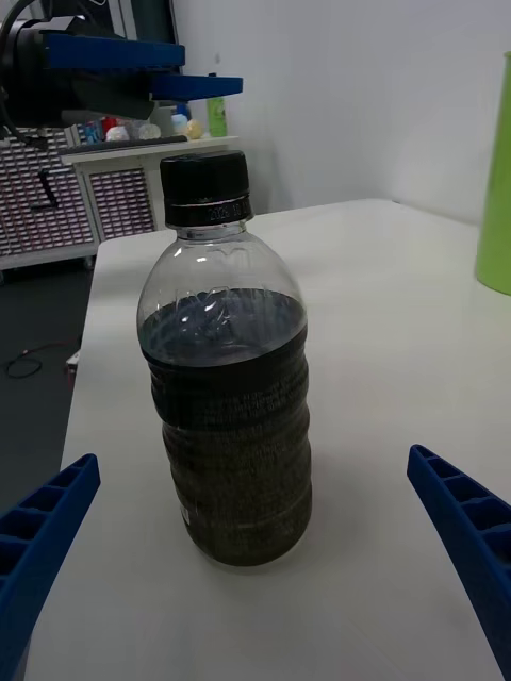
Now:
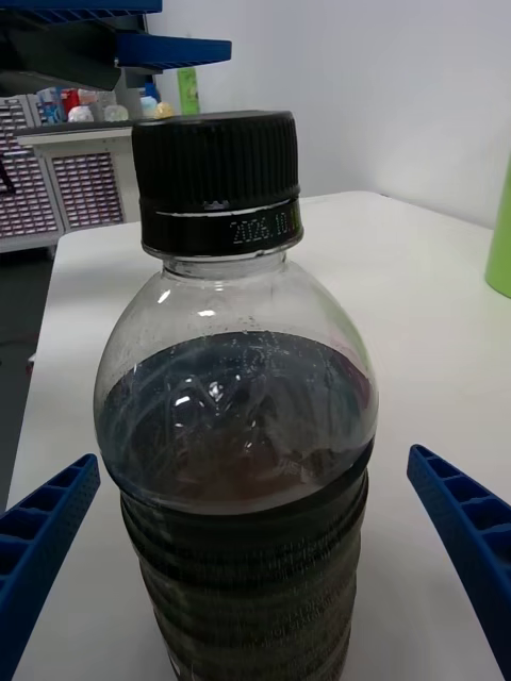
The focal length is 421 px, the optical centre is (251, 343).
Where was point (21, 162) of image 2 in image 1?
[62, 178]
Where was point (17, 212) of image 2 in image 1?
[57, 225]
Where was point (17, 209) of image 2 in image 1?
[57, 222]
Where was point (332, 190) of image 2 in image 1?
[348, 198]
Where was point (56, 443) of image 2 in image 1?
[103, 397]
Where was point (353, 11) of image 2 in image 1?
[364, 34]
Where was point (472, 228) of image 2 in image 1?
[470, 229]
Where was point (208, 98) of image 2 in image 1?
[234, 114]
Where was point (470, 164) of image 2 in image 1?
[468, 171]
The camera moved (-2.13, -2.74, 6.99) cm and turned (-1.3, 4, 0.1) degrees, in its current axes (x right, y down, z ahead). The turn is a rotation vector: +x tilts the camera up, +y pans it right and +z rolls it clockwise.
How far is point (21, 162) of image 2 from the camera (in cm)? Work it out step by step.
In image 1: (62, 178)
Lens distortion: small
With the camera's turn undone = (62, 178) rotated by (1.3, -4, -0.1) degrees = (23, 161)
Parallax in x = 23 - 21 = 2 px, too small to triangulate
Depth by eye ≈ 279.7 cm
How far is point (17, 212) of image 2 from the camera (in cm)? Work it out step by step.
In image 1: (57, 225)
Lens distortion: small
With the camera's turn undone = (57, 225) rotated by (1.3, -4, -0.1) degrees = (18, 211)
Parallax in x = 18 - 17 = 1 px, too small to triangulate
Depth by eye ≈ 294.2 cm
